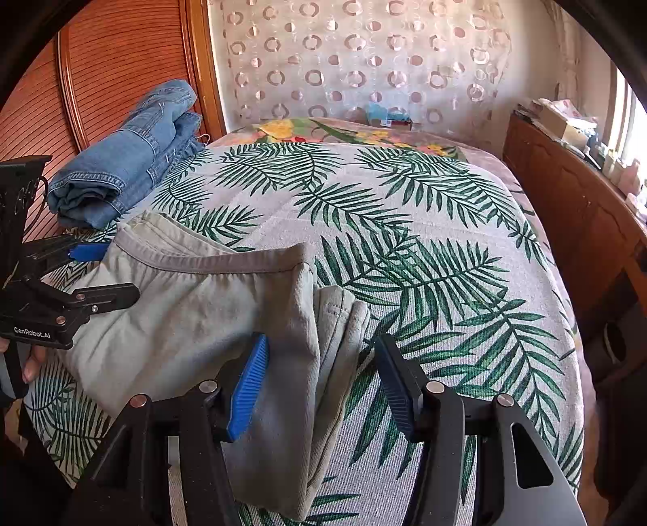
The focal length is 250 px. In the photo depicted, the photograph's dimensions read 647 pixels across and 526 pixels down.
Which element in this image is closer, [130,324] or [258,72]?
[130,324]

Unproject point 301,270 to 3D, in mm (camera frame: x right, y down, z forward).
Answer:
(-11, -7, 145)

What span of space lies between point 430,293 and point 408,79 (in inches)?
77.47

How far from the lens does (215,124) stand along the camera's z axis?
1.827 meters

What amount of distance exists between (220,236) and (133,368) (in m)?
0.127

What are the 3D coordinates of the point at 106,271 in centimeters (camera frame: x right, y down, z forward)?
(-16.0, -0.8, 14.0)

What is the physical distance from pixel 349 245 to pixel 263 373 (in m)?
0.112

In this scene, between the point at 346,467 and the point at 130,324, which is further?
the point at 130,324

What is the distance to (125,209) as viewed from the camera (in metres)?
0.249

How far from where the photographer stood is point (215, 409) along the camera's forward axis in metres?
0.069

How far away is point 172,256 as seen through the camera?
165 millimetres

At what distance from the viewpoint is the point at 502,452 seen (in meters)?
0.042

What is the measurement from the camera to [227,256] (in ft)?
0.526

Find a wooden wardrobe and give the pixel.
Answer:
[101,81]

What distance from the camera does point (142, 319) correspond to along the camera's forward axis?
13.5cm

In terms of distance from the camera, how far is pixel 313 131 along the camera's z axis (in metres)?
1.071

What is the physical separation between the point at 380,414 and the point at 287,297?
7.8cm
